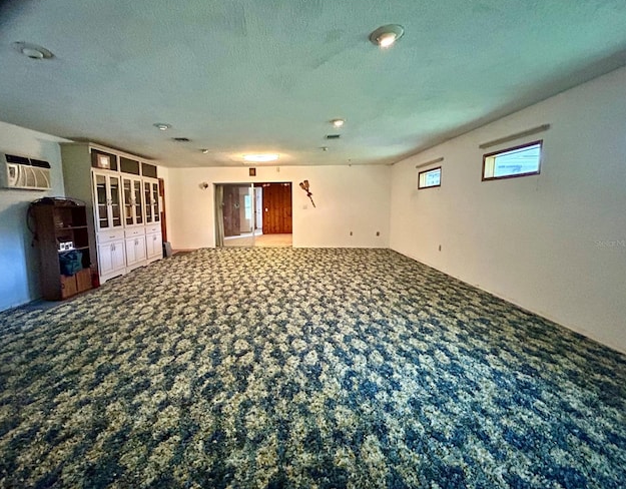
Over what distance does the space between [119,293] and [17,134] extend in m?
2.52

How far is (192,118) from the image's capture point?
360 cm

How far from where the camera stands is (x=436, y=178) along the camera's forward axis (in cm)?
584

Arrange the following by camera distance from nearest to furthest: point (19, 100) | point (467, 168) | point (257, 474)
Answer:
point (257, 474) → point (19, 100) → point (467, 168)

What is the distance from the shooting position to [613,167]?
8.26ft

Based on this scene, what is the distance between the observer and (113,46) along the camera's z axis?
1964mm

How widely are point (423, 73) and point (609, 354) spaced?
9.37 feet

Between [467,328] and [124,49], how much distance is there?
12.5 feet

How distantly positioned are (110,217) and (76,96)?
2747mm

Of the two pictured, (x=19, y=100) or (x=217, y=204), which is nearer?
(x=19, y=100)

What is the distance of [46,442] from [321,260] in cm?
535

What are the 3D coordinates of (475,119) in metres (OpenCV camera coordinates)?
(2.20, -1.69, 3.87)

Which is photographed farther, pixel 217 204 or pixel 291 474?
pixel 217 204

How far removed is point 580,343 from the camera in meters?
2.62

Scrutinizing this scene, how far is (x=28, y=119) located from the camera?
3550 millimetres

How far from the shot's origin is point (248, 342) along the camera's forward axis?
2683mm

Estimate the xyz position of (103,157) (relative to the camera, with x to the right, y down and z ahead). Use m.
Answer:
(-3.67, -1.52, 4.99)

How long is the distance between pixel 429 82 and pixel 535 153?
5.82 feet

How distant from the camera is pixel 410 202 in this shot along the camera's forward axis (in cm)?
700

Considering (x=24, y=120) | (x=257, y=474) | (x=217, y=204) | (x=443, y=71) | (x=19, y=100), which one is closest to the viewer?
(x=257, y=474)

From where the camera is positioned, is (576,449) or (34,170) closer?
(576,449)

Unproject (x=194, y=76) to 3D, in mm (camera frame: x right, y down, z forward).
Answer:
(-1018, -1443, 2447)

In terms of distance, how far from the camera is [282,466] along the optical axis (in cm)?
141
